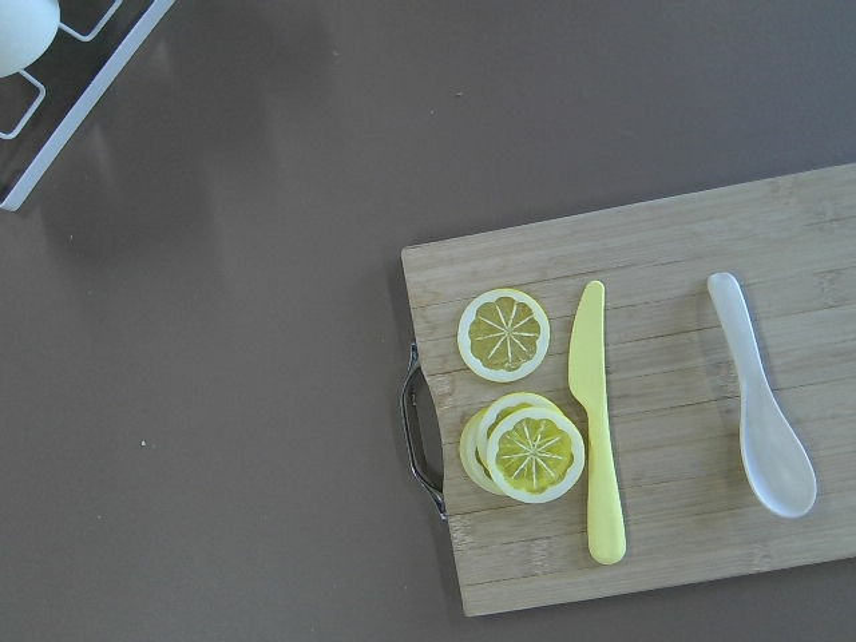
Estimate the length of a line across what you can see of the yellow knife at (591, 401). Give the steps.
True size ≈ 16.5 cm
Edges: (582, 294), (605, 563)
Apparent size = √((605 - 582)² + (563 - 294)²) = 270 px
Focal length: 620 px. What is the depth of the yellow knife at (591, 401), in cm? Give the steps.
Distance = focal length × true size / apparent size = 620 × 16.5 / 270 = 37.9 cm
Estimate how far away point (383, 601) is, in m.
0.406
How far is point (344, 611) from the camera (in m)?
0.407
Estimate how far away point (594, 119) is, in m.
0.414
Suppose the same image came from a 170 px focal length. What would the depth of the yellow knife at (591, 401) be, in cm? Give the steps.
Distance = focal length × true size / apparent size = 170 × 16.5 / 270 = 10.4 cm
